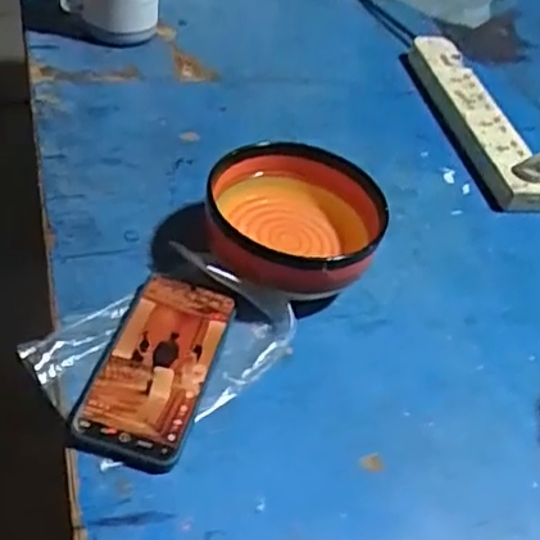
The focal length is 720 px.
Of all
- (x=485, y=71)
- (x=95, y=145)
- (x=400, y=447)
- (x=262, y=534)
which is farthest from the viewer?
(x=485, y=71)

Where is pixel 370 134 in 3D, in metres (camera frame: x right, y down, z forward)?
(0.111, -0.151, 0.815)

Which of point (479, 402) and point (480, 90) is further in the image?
point (480, 90)

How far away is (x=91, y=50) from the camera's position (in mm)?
832

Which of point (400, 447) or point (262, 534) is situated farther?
point (400, 447)

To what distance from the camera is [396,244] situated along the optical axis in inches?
26.69

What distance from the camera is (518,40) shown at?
1040 millimetres

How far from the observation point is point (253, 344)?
0.57 m

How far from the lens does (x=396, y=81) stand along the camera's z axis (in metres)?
0.89

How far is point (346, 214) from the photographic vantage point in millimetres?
597

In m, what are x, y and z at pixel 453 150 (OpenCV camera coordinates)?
(0.201, -0.130, 0.804)

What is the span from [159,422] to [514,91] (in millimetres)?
675

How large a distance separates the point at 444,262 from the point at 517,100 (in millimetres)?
348

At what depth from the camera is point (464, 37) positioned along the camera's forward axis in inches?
39.97

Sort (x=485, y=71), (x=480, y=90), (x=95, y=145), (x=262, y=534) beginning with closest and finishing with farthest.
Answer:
(x=262, y=534), (x=95, y=145), (x=480, y=90), (x=485, y=71)

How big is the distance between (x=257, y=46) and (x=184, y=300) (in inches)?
19.02

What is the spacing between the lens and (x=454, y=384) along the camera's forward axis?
0.57 metres

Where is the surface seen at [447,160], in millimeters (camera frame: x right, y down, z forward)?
(191, -117, 791)

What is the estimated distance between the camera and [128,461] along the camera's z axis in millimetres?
476

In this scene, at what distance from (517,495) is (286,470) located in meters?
0.17

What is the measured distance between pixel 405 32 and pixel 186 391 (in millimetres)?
679

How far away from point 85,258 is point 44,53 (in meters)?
0.34

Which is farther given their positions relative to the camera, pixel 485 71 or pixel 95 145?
pixel 485 71
